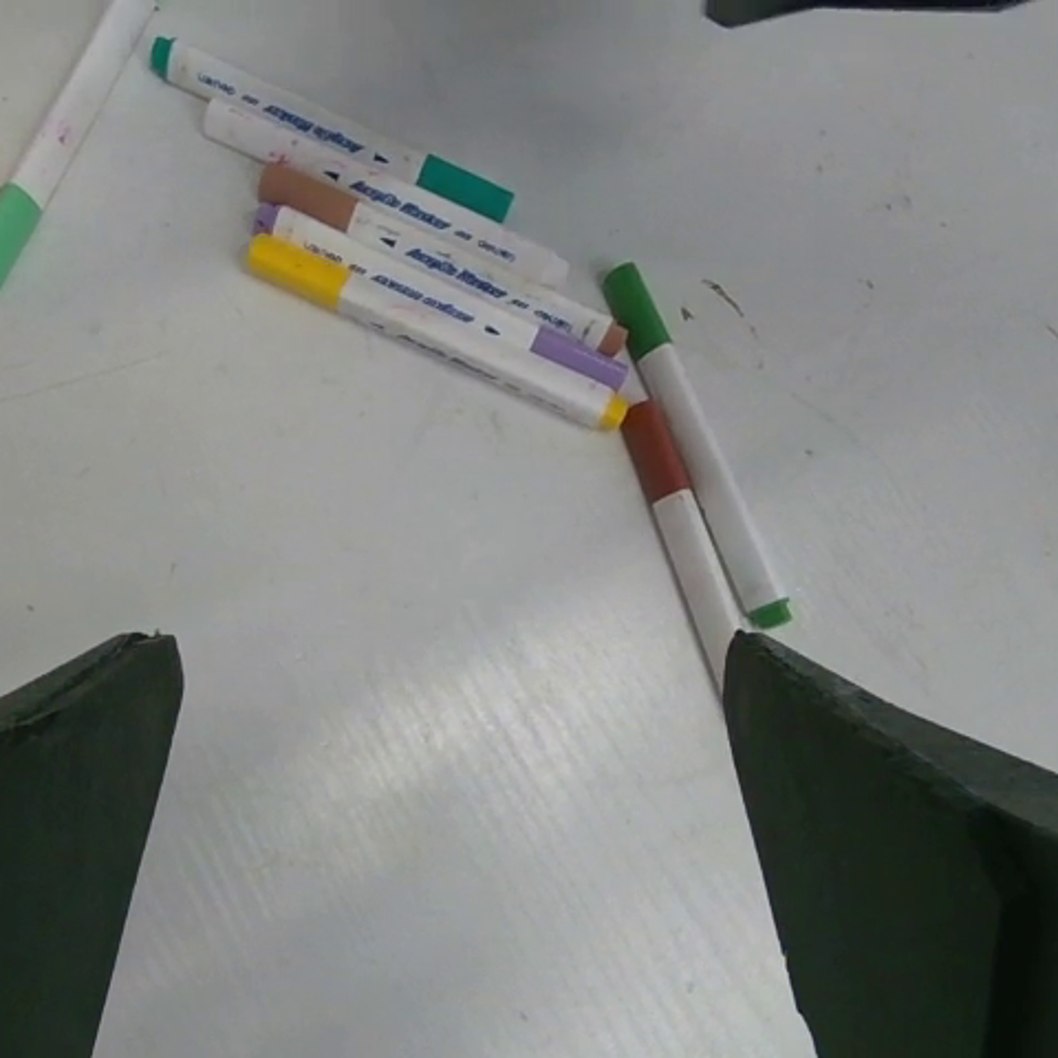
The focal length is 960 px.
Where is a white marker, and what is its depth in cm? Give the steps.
Position in the image: (239, 131)
Opposite edges: (206, 114), (566, 274)
Apparent size = sqrt((566 - 206)^2 + (274 - 114)^2) = 394 px
True size: about 12.2 cm
Depth = focal length * true size / apparent size = 960 * 12.2 / 394 = 29.7 cm
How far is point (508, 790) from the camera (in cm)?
26.1
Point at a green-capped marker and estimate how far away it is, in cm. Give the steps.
Position in the image: (627, 292)
Opposite edges: (615, 268), (775, 626)
Apparent size = sqrt((775 - 615)^2 + (626 - 268)^2) = 392 px
True size: about 12.3 cm
Depth = focal length * true size / apparent size = 960 * 12.3 / 392 = 30.1 cm
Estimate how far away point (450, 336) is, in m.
0.286
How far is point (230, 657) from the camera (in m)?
0.257
